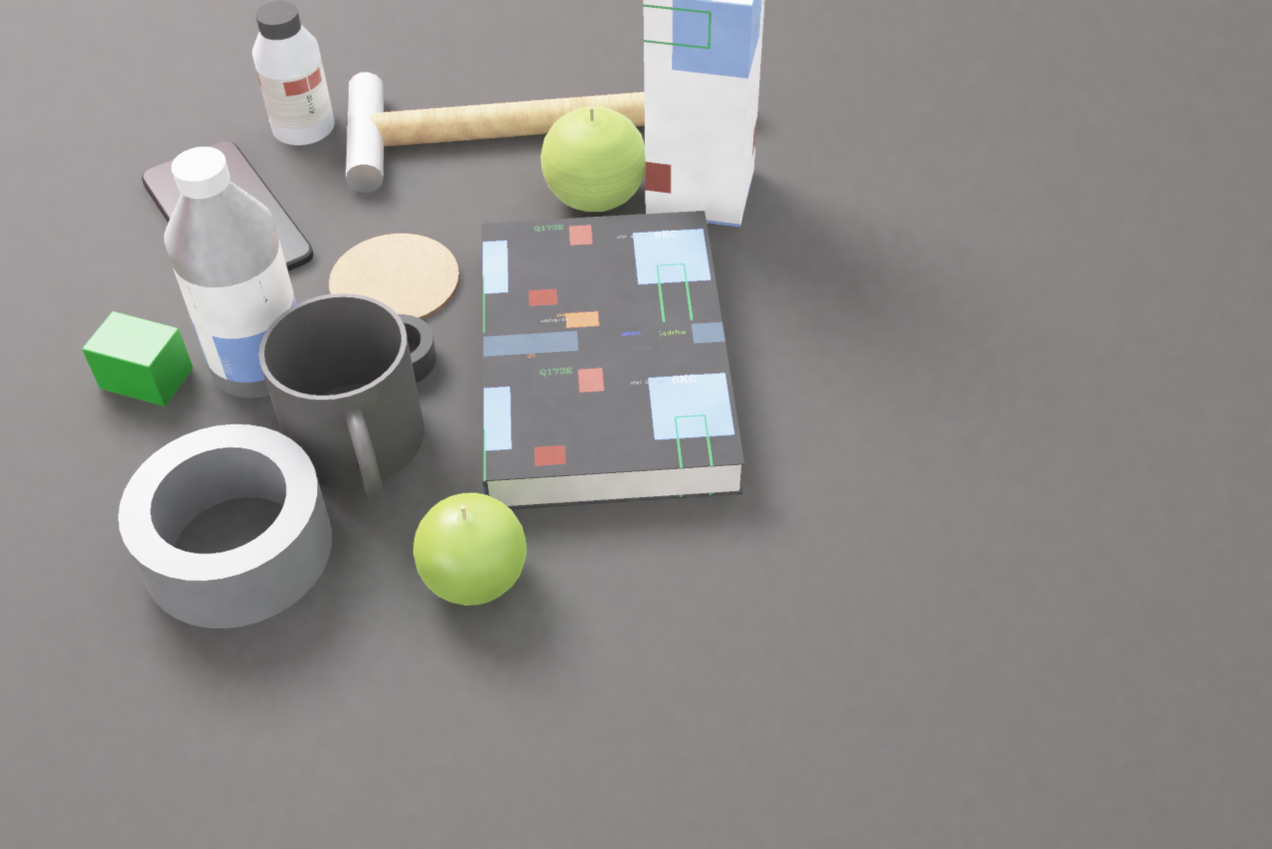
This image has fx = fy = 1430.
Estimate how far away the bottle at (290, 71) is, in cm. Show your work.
Real size ≈ 4.7 cm
Edge pixels: (259, 79), (322, 65)
Size in pixels = √((322 - 259)² + (79 - 65)²) = 65 px
Distance = focal length × real size / size in pixels = 1430 × 4.7 / 65 = 103.4 cm
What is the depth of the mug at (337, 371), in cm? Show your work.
Real size ≈ 11.8 cm
Edge pixels: (322, 295), (360, 486)
Size in pixels = √((360 - 322)² + (486 - 295)²) = 195 px
Distance = focal length × real size / size in pixels = 1430 × 11.8 / 195 = 86.5 cm
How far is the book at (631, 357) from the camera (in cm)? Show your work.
Real size ≈ 15.3 cm
Edge pixels: (482, 367), (726, 352)
Size in pixels = √((726 - 482)² + (367 - 352)²) = 244 px
Distance = focal length × real size / size in pixels = 1430 × 15.3 / 244 = 89.7 cm
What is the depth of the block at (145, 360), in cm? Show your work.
Real size ≈ 6.4 cm
Edge pixels: (86, 344), (189, 372)
Size in pixels = √((189 - 86)² + (372 - 344)²) = 107 px
Distance = focal length × real size / size in pixels = 1430 × 6.4 / 107 = 85.5 cm
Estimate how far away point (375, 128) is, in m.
1.058
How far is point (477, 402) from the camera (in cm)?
91.2
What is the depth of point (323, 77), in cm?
106.3
